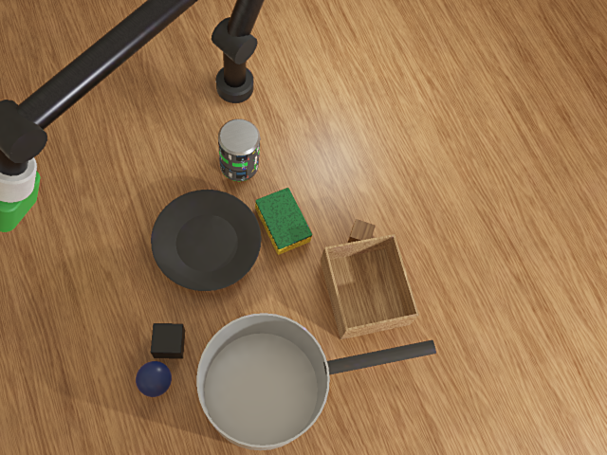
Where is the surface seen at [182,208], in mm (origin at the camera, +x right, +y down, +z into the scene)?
(-220, -35, 1182)

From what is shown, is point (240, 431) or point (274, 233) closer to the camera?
point (240, 431)

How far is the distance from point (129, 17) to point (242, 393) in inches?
23.98

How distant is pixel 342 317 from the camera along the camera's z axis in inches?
42.40

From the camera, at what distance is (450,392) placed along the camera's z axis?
111.3 centimetres

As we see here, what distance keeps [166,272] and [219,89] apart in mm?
383

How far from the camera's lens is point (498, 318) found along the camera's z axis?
117.2cm

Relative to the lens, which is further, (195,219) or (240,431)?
(195,219)

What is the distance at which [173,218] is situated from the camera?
1.174 metres

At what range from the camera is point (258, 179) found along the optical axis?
4.048 ft

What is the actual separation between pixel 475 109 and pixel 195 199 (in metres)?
0.603

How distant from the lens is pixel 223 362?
43.05 inches

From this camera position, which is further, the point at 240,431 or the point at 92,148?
the point at 92,148

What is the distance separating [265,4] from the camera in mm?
1394

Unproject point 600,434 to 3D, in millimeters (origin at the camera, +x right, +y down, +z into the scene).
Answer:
(507, 353, 1108)

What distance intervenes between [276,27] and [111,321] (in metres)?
0.694

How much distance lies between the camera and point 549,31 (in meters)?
1.436
